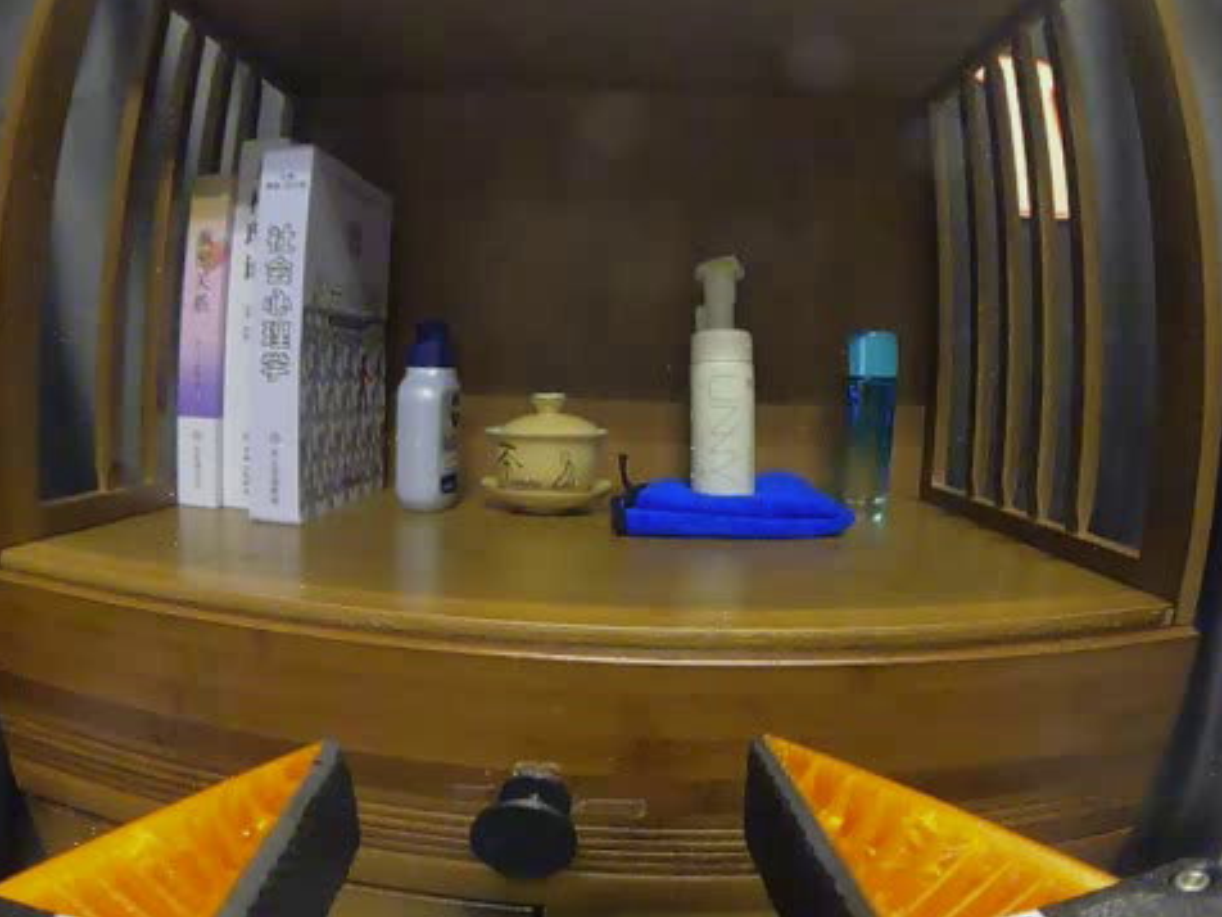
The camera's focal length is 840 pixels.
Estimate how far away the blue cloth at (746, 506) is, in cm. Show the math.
Actual size ≈ 13.3 cm
Edge pixels: (622, 506), (843, 506)
Size in the image = 843 − 622 = 221 px
Distance from the camera = focal length × actual size / size in the image = 840 × 13.3 / 221 = 50.6 cm
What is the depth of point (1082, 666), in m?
0.256
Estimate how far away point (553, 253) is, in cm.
68.9
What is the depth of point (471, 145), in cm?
69.0
